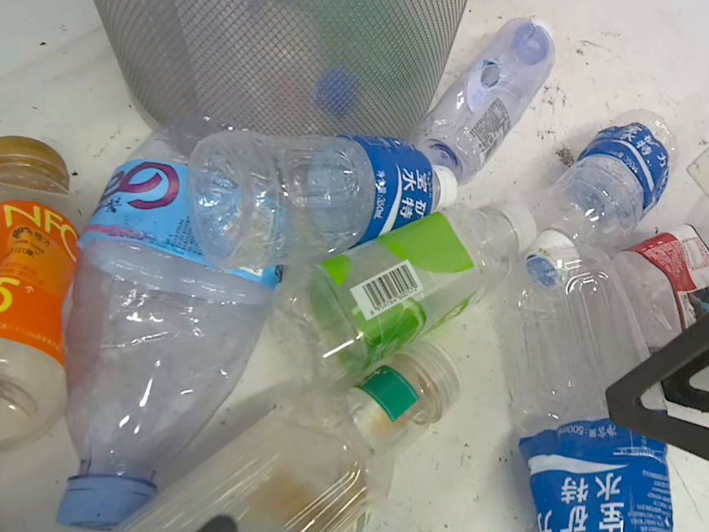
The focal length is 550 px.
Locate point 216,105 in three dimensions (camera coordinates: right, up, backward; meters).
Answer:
(-0.073, 0.087, -0.346)

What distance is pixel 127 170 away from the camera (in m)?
0.32

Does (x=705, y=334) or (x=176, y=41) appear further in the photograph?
(x=176, y=41)

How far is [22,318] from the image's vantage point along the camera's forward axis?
0.25 metres

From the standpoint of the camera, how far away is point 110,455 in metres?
0.27

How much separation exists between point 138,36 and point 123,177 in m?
0.07

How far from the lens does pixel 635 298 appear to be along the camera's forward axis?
31.9cm

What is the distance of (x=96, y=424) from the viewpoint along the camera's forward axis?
26.9 centimetres

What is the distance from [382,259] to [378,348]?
4.3cm

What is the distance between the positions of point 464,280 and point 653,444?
5.03 inches

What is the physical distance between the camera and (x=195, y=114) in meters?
0.34

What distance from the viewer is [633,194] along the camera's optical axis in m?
0.34

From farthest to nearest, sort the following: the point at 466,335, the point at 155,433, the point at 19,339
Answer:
the point at 466,335 > the point at 155,433 > the point at 19,339

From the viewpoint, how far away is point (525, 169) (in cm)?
42.2

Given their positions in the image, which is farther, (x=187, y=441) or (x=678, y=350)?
(x=187, y=441)

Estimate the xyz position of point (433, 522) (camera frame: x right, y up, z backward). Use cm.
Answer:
(4.3, -12.5, -29.3)

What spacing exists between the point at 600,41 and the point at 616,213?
10.43 inches
